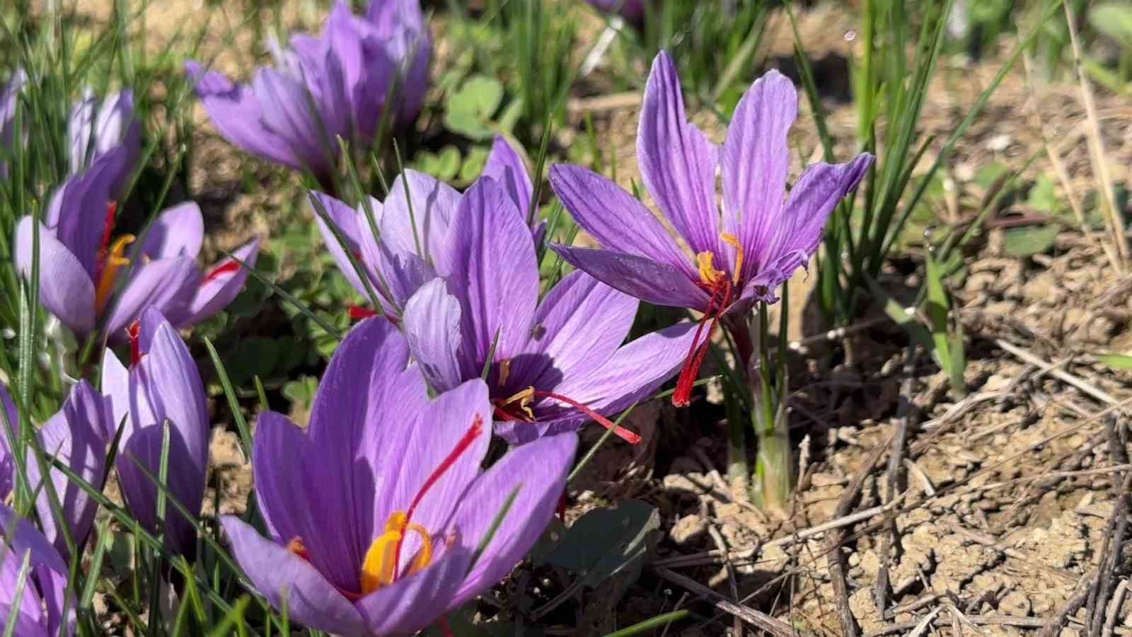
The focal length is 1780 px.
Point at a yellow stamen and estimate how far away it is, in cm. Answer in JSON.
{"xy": [388, 553], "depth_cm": 26.6}
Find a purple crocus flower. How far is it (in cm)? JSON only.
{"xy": [388, 495], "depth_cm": 27.0}
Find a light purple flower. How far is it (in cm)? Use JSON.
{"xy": [696, 211], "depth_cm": 30.7}
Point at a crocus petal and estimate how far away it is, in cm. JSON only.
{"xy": [758, 163], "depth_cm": 29.8}
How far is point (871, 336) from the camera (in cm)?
39.0
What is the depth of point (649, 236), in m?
0.302
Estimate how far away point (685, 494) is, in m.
0.351
